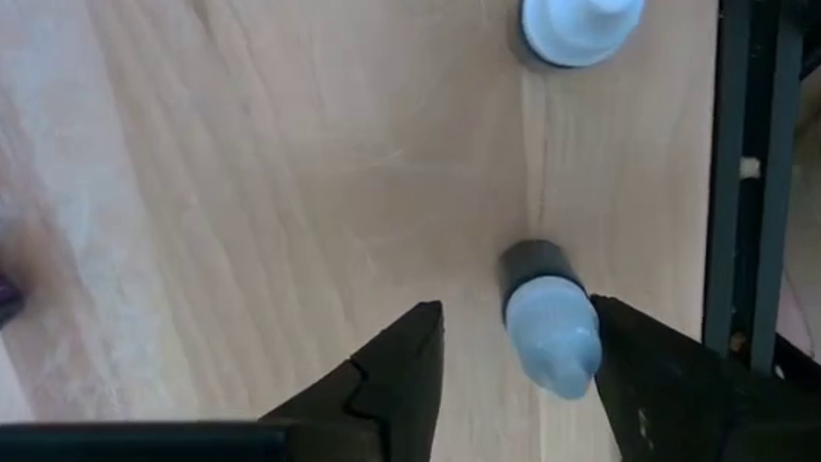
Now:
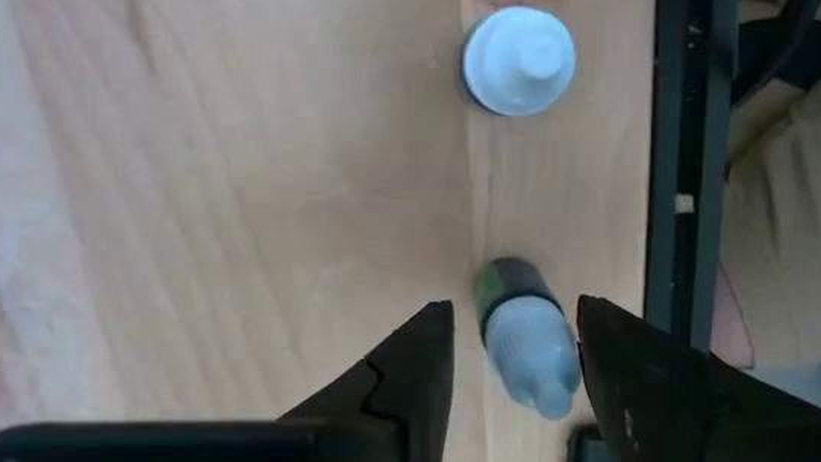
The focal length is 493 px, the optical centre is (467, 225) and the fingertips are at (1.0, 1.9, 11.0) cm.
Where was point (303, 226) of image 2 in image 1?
[355, 194]
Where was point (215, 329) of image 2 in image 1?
[272, 295]
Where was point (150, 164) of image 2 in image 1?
[209, 130]
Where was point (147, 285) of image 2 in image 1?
[208, 250]
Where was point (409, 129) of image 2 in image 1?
[461, 93]
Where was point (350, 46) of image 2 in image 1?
[406, 4]
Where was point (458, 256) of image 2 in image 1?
[508, 224]
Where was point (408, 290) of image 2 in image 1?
[455, 258]
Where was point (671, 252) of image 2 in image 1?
[735, 220]
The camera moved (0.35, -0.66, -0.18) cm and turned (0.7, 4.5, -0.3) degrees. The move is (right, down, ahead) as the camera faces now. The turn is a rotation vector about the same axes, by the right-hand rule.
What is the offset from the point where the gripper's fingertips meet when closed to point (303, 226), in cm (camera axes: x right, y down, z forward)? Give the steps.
Match in image 1: (355, 194)
Lens distortion: small
Corrected for the turn = (355, 194) rotated by (-0.7, -4.5, 0.3) degrees = (314, 199)
Parallax in y = 199 − 226 = -27 px
Pixels from centre = 199 − 225 = -26 px
Depth = (focal length × move down − pixels from centre × move ahead) ÷ parallax = (493 × (-0.66) − (-26) × (-0.18)) ÷ (-27) = (-325.38 − 4.68) ÷ (-27) = -330.06 ÷ (-27) = 12.2 cm
Right of the camera = (x − centre x) × depth ÷ focal length = (303 − 467) × 12.2 ÷ 493 = -4.1 cm
Down from the camera = (y − centre y) × depth ÷ focal length = (226 − 225) × 12.2 ÷ 493 = 0.0 cm
Offset = (right, down, depth) − fingertips = (-4.1, 0.0, 12.2) − (1.0, 1.9, 11.0) = (-5.1, -1.9, 1.2) cm
Is that point where the fingertips would close? no
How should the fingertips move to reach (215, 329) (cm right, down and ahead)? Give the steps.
Match in image 1: (272, 295)
Lens distortion: small
Corrected for the turn = (272, 295) rotated by (-0.7, -4.5, 0.3) degrees = (225, 303)
Parallax in y = 303 − 329 = -26 px
Pixels from centre = 303 − 225 = 78 px
Depth = (focal length × move down − pixels from centre × move ahead) ÷ parallax = (493 × (-0.66) − 78 × (-0.18)) ÷ (-26) = (-325.38 − (-14.04)) ÷ (-26) = -311.34 ÷ (-26) = 12.0 cm
Right of the camera = (x − centre x) × depth ÷ focal length = (215 − 467) × 12.0 ÷ 493 = -6.1 cm
Down from the camera = (y − centre y) × depth ÷ focal length = (329 − 225) × 12.0 ÷ 493 = 2.5 cm
Offset = (right, down, depth) − fingertips = (-6.1, 2.5, 12.0) − (1.0, 1.9, 11.0) = (-7.1, 0.6, 1.0) cm
Is that point where the fingertips would close? no
